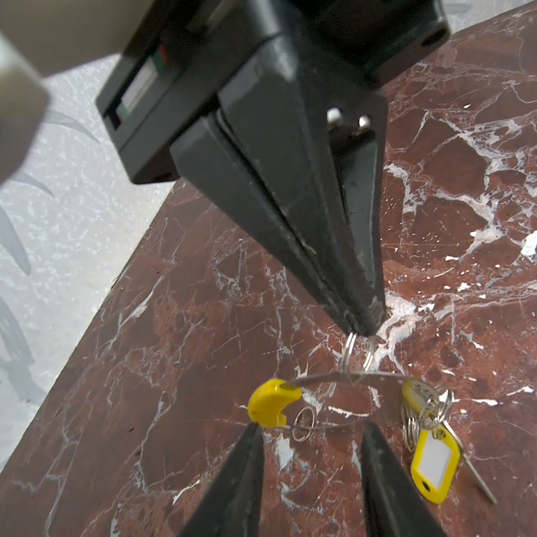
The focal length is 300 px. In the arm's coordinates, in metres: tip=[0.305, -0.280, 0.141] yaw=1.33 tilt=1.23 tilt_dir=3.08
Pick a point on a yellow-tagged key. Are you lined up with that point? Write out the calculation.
Yellow-tagged key: pixel (436, 452)
Where the gripper would land if it went straight down: (405, 492)
Gap right in the image ≈ 0.025 m
Gap up in the image ≈ 0.016 m
Image right, in the arm's axes = (cos(yaw), sin(yaw)) = (cos(1.33), sin(1.33)) = (0.238, 0.971)
Image up, in the arm's axes = (-sin(yaw), cos(yaw)) = (-0.971, 0.238)
Move = gap right × image right + gap up × image up = 0.025 × (0.238, 0.971) + 0.016 × (-0.971, 0.238) = (-0.010, 0.028) m
New position = tip + move = (0.305, -0.280) + (-0.010, 0.028) = (0.295, -0.252) m
Distance to move = √((-0.010)² + 0.028²) = 0.030 m
Lined up (within 0.02 m)? 0.030 ≥ 0.02, so no
